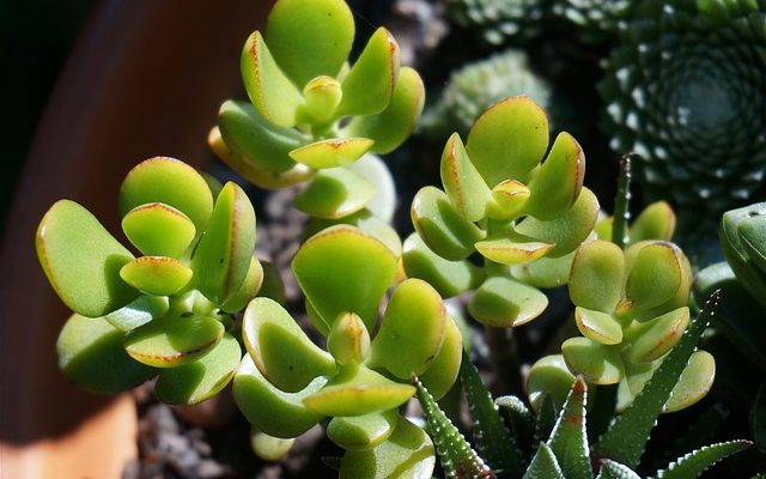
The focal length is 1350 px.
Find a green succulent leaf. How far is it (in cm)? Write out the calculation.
Pixel: (83, 260)
Edge pixels: (50, 207), (113, 310)
Span in pixels = sqrt((113 - 50)^2 + (310 - 207)^2) = 121 px
Actual span ≈ 3.3 cm
Distance from the camera = focal length * actual span / span in pixels = 1350 * 3.3 / 121 = 36.8 cm
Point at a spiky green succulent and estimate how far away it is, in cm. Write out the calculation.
Pixel: (482, 91)
Edge pixels: (420, 122), (530, 70)
Span in pixels = sqrt((530 - 420)^2 + (122 - 70)^2) = 122 px
Actual span ≈ 4.9 cm
Distance from the camera = focal length * actual span / span in pixels = 1350 * 4.9 / 122 = 54.2 cm
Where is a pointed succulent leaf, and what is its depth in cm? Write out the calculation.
Pixel: (652, 396)
Edge pixels: (612, 458), (719, 295)
Span in pixels = sqrt((719 - 612)^2 + (458 - 295)^2) = 195 px
Actual span ≈ 5.5 cm
Distance from the camera = focal length * actual span / span in pixels = 1350 * 5.5 / 195 = 38.1 cm
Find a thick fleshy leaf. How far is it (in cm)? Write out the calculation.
Pixel: (225, 246)
Edge pixels: (213, 301), (238, 186)
Span in pixels = sqrt((238 - 213)^2 + (301 - 186)^2) = 118 px
Actual span ≈ 3.2 cm
Distance from the camera = focal length * actual span / span in pixels = 1350 * 3.2 / 118 = 36.6 cm
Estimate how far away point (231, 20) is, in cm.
56.5
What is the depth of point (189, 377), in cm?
38.4
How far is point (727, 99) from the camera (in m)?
0.487
